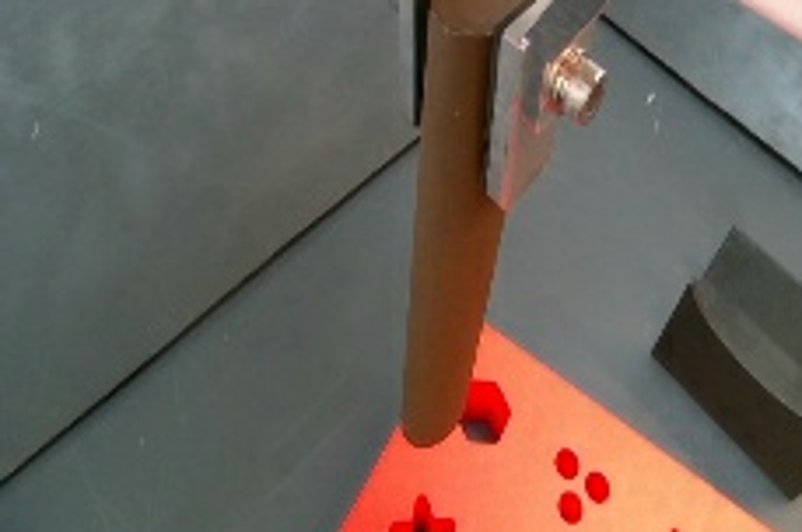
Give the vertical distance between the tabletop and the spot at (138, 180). Its height is 79 millimeters.
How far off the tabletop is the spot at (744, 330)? It's 0 millimeters up.
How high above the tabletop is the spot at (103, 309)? It's 42 millimeters up.
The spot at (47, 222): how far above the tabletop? Its height is 88 millimeters.
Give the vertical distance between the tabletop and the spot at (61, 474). Its height is 0 millimeters.
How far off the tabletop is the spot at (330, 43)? It's 79 millimeters up.
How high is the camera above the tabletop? It's 375 millimeters up.
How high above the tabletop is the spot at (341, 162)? Its height is 24 millimeters.
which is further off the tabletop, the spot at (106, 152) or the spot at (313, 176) The spot at (106, 152) is higher.
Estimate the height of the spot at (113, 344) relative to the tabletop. Its height is 25 millimeters.
